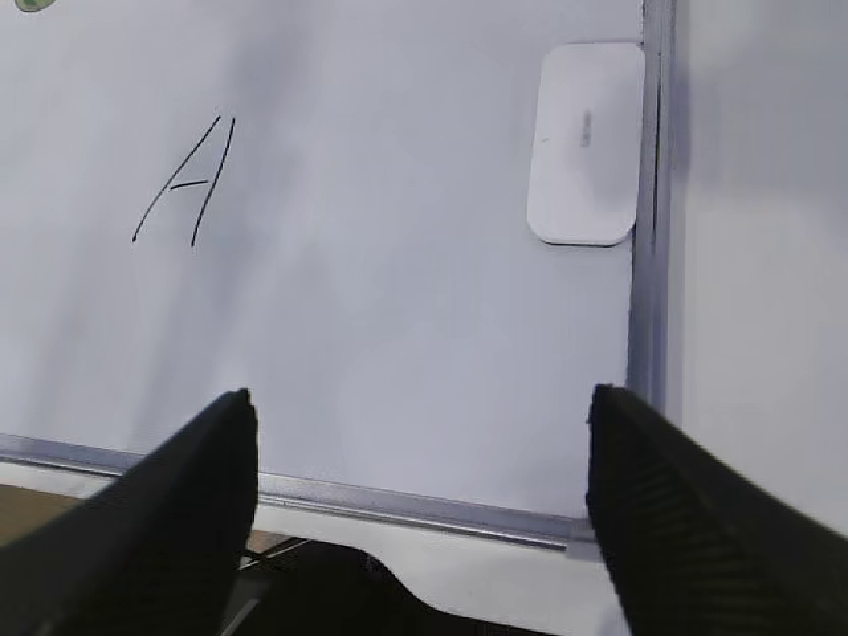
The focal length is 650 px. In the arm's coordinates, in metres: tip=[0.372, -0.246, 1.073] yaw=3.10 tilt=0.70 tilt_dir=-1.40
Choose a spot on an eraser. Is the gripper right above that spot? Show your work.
Eraser: at (586, 142)
Going straight down, the gripper lands at: (495, 452)
Gap right in the picture ≈ 0.062 m
Gap up in the picture ≈ 0.174 m
Picture right, in the arm's axes = (cos(yaw), sin(yaw)) = (cos(3.10), sin(3.10)) = (-0.999, 0.042)
Picture up, in the arm's axes = (-sin(yaw), cos(yaw)) = (-0.042, -0.999)
Move = gap right * picture right + gap up * picture up = 0.062 * (-0.999, 0.042) + 0.174 * (-0.042, -0.999) = (-0.069, -0.171) m
Goal = tip + move = (0.372, -0.246) + (-0.069, -0.171) = (0.303, -0.417) m
Length of the move = sqrt((-0.069)^2 + (-0.171)^2) = 0.184 m
Lined up (within 0.02 m)? 0.184 >= 0.02, so no
